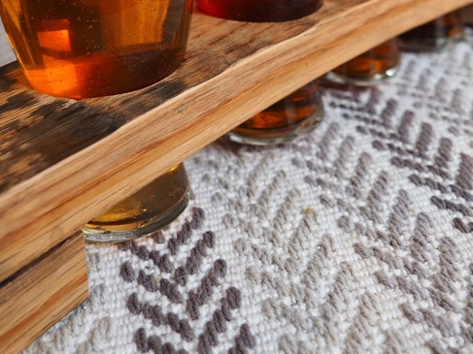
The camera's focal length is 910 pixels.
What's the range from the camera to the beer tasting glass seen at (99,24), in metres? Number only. 0.301
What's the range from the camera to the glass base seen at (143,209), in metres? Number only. 0.323
